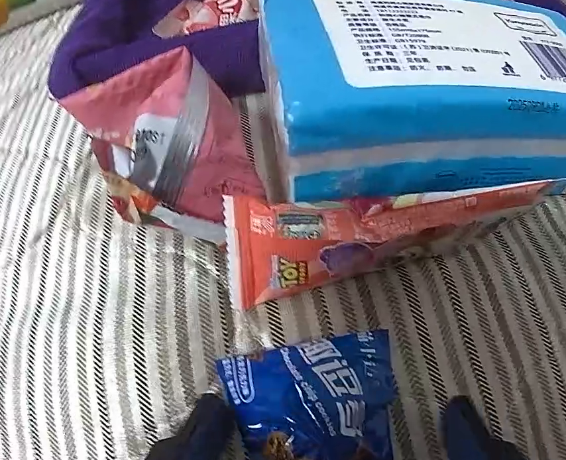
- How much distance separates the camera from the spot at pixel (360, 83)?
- 0.113 metres.
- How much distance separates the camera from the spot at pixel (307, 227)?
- 0.122 metres.
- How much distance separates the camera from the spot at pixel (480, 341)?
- 0.125 metres.
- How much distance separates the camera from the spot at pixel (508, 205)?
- 0.127 metres.
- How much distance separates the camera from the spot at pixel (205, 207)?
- 0.125 metres.
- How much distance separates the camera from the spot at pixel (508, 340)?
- 0.125 metres.
